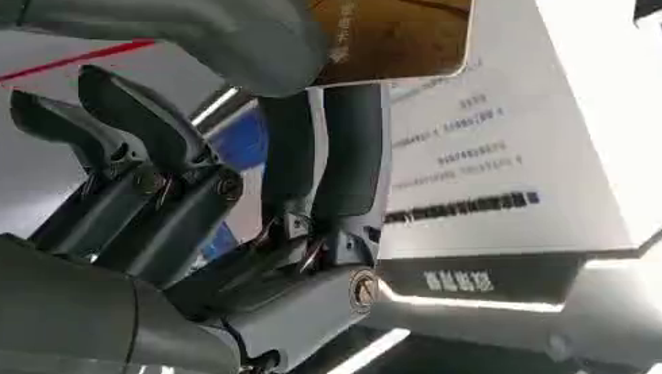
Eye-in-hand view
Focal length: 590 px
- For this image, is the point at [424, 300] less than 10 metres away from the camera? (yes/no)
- Yes
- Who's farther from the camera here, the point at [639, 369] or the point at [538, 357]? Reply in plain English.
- The point at [538, 357] is farther.
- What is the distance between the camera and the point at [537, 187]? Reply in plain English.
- Roughly 3.40 metres from the viewpoint.
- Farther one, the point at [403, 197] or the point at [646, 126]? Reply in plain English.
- The more distant is the point at [403, 197].
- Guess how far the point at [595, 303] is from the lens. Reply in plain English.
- The camera is 3.39 metres from the point at [595, 303].
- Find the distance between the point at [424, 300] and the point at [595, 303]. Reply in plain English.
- Somewhere around 1.63 metres.
